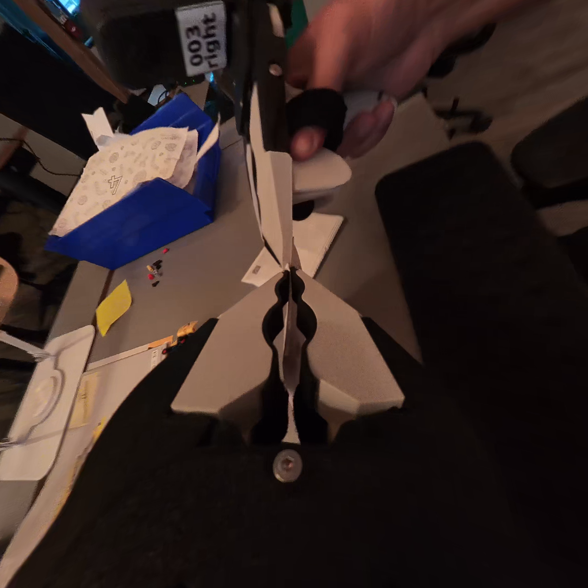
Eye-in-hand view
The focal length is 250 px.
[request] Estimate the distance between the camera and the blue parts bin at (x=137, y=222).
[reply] Looks like 37.6 centimeters.
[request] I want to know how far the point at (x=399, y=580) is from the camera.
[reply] Somewhere near 3.7 centimeters.
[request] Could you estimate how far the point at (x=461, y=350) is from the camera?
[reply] Roughly 16.3 centimeters.
